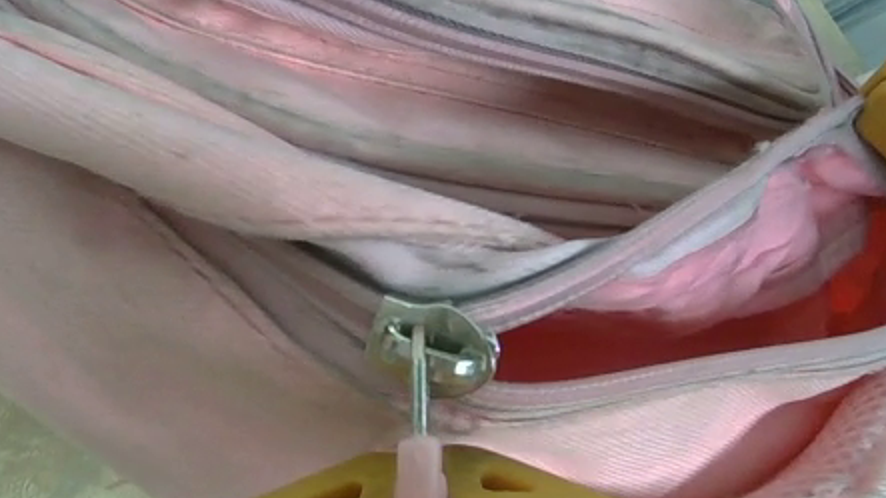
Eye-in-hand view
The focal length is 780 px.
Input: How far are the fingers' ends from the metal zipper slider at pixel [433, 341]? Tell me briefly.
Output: Something like 19 mm.
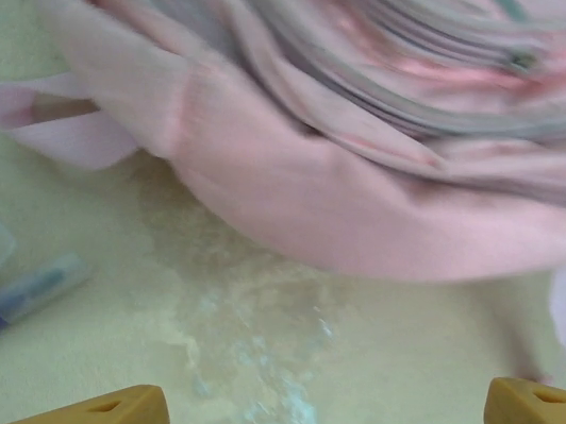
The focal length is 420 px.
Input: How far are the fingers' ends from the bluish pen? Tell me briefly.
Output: Something like 149 mm.
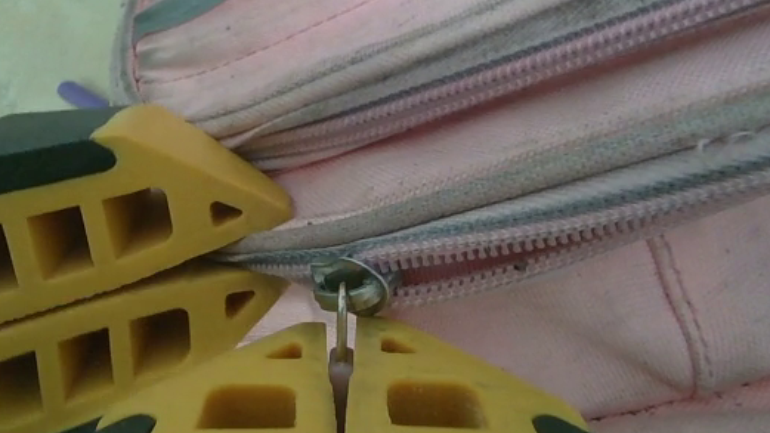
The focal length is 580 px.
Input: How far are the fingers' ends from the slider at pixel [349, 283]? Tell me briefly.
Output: Something like 10 mm.
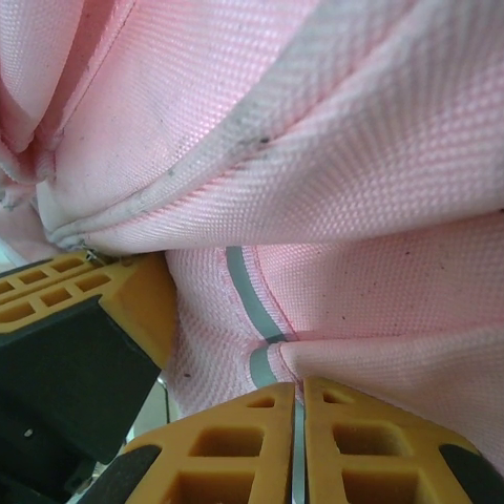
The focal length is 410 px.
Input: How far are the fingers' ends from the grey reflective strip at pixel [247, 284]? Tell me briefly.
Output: Something like 29 mm.
